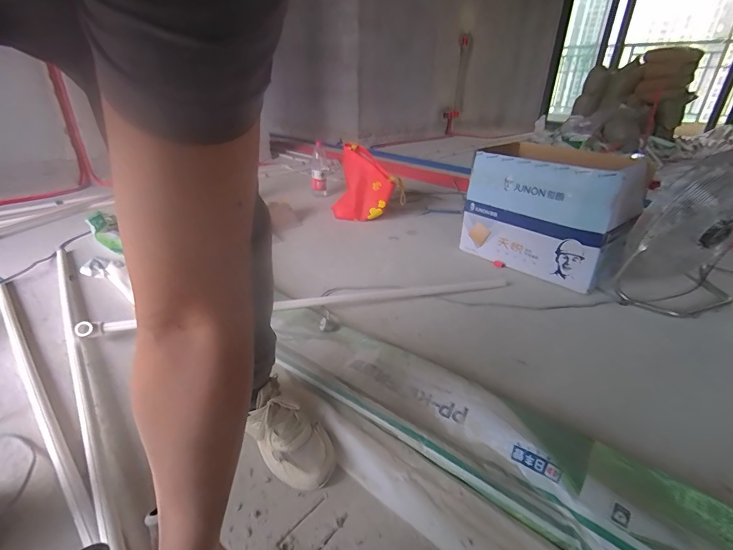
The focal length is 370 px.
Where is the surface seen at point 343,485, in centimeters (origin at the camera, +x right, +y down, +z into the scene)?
(-4.0, 36.8, 63.7)

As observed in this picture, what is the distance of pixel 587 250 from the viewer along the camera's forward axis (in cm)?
117.5

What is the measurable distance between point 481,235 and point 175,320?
137.1cm

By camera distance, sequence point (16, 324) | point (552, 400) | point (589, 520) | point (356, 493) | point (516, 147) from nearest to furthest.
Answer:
point (589, 520)
point (356, 493)
point (552, 400)
point (16, 324)
point (516, 147)

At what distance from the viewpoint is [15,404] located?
30.56 inches

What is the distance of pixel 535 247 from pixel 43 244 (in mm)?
2095

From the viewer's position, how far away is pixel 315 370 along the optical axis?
803mm

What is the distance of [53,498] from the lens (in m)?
0.587

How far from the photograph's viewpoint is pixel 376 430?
69.4 cm

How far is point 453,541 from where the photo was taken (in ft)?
1.751

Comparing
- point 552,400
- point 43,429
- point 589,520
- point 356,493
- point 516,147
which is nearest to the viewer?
point 589,520

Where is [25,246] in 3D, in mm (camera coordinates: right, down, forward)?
(-1493, -125, 1599)

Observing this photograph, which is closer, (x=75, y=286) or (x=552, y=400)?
(x=552, y=400)

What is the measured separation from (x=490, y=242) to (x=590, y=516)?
105.9 centimetres

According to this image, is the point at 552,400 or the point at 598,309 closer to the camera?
the point at 552,400

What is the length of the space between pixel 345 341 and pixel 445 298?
16.74 inches

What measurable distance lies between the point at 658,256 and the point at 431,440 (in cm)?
145.6

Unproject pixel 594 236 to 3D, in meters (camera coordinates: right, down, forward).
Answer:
(0.725, -0.121, 1.161)

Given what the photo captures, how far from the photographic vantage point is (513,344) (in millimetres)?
1057

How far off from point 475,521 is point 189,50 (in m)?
0.666

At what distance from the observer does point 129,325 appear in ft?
3.139

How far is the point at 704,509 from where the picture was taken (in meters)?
0.556

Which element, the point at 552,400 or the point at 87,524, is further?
the point at 552,400
